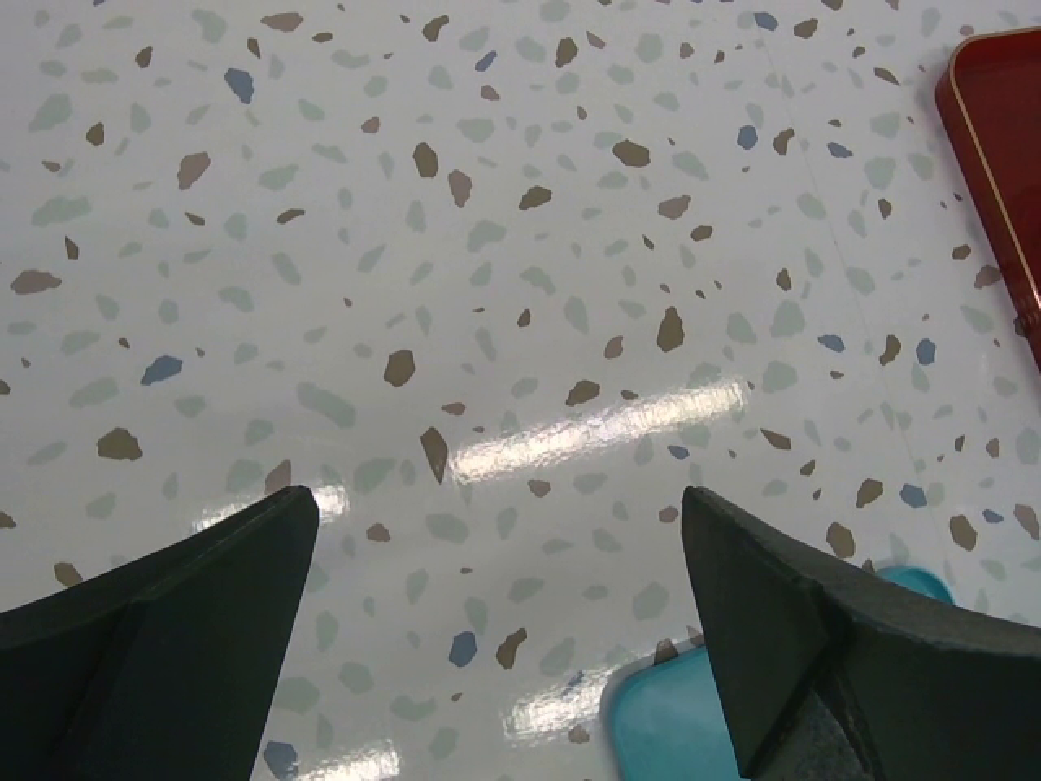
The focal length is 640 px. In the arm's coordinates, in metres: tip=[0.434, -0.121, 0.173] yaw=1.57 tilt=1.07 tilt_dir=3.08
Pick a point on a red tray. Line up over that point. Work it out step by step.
Red tray: at (988, 90)
Spot straight below the gripper: (474, 521)
Gap right in the picture ≈ 0.312 m
Gap up in the picture ≈ 0.261 m
Picture right, in the arm's axes = (cos(yaw), sin(yaw)) = (cos(1.57), sin(1.57)) = (0.001, 1.000)
Picture up, in the arm's axes = (-sin(yaw), cos(yaw)) = (-1.000, 0.001)
Move = gap right × picture right + gap up × picture up = 0.312 × (0.001, 1.000) + 0.261 × (-1.000, 0.001) = (-0.261, 0.312) m
Target = tip + move = (0.434, -0.121) + (-0.261, 0.312) = (0.173, 0.191) m
Distance to move = √((-0.261)² + 0.312²) = 0.407 m
Lined up to begin with (within 0.02 m)? 0.407 ≥ 0.02, so no
